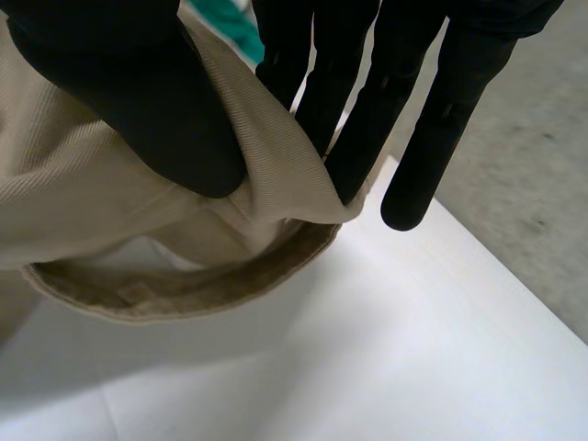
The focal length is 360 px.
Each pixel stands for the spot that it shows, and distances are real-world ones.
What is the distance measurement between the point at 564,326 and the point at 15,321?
23.64 inches

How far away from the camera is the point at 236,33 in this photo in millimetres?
622

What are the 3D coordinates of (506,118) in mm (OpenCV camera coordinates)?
(312, -143, 519)

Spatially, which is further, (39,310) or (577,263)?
(577,263)

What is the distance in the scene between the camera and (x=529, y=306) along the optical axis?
47.4 cm

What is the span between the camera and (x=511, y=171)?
521 millimetres

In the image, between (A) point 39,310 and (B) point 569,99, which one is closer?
(A) point 39,310

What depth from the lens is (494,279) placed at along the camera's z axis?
49.0cm

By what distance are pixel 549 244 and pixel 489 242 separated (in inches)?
3.02

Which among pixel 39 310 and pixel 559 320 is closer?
pixel 39 310

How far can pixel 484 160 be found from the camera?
1.785 feet

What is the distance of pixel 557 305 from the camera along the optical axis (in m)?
0.49

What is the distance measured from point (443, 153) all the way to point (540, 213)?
0.48 meters

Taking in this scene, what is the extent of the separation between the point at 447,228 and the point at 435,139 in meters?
0.45

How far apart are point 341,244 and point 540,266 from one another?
0.31m

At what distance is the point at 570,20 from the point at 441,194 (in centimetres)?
27.5

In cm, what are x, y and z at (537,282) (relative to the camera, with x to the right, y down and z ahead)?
(35.0, 9.2, 50.8)

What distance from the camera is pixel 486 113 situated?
1.760 feet

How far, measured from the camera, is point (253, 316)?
0.33 meters

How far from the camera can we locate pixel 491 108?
53.2 centimetres

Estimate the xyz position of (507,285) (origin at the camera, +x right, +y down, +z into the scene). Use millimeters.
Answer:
(298, 93, 494)
